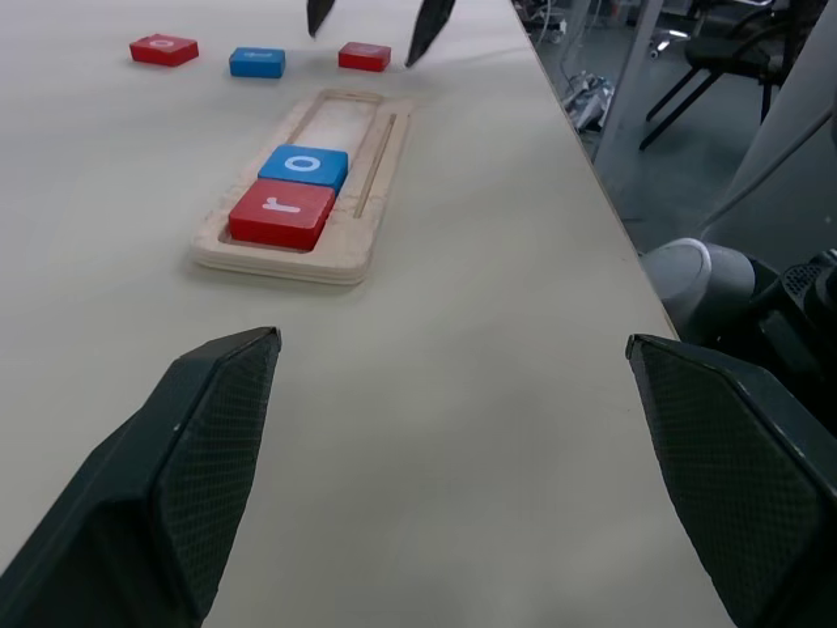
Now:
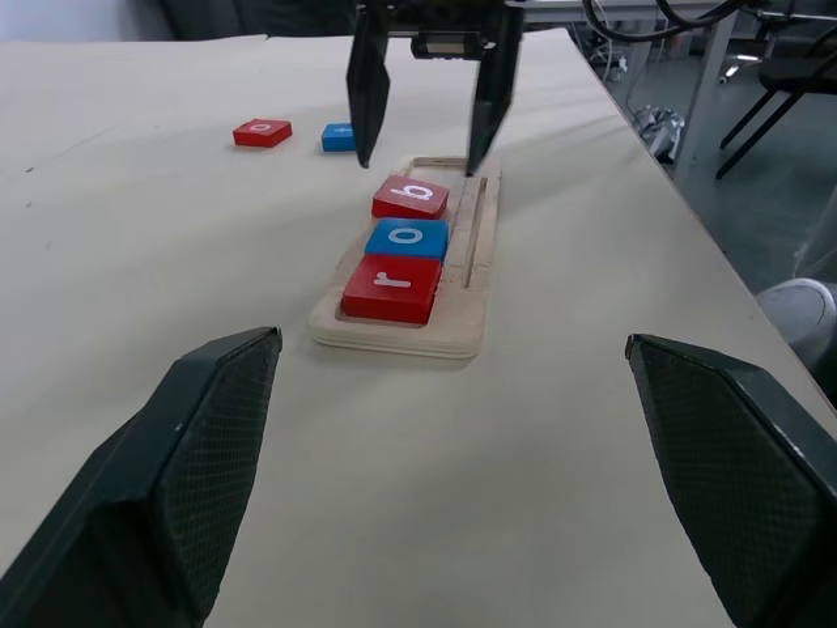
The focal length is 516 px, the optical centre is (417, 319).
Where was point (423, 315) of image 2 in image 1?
[309, 241]
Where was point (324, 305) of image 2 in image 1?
[208, 227]
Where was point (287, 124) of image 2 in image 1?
[192, 44]
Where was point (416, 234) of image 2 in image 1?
[313, 163]
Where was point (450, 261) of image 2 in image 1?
[346, 191]
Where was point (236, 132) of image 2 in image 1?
[133, 46]
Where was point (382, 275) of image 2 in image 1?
[272, 200]
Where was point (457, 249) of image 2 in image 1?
[354, 180]
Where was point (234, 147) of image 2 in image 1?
[130, 62]
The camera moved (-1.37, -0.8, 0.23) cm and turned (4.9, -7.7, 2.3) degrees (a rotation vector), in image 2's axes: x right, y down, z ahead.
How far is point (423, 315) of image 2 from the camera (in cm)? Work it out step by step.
Match in image 1: (309, 241)
Lens distortion: small
With the camera's turn undone = (309, 241) rotated by (-4.9, 7.7, -2.3) degrees = (378, 290)
Disparity in x = 378 - 423 = -45 px
Pixels from centre = 378 - 417 = -39 px
Depth = (focal length * move right - pixels from centre * move ahead) / disparity = (516 * (-1.37) - (-39) * 0.23) / (-45) = (-706.92 - (-8.97)) / (-45) = -697.95 / (-45) = 15.5 cm
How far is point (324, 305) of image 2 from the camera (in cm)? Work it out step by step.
Match in image 1: (208, 227)
Lens distortion: small
With the camera's turn undone = (208, 227) rotated by (-4.9, 7.7, -2.3) degrees = (284, 282)
Disparity in x = 284 - 324 = -40 px
Pixels from centre = 284 - 417 = -133 px
Depth = (focal length * move right - pixels from centre * move ahead) / disparity = (516 * (-1.37) - (-133) * 0.23) / (-40) = (-706.92 - (-30.59)) / (-40) = -676.33 / (-40) = 16.9 cm
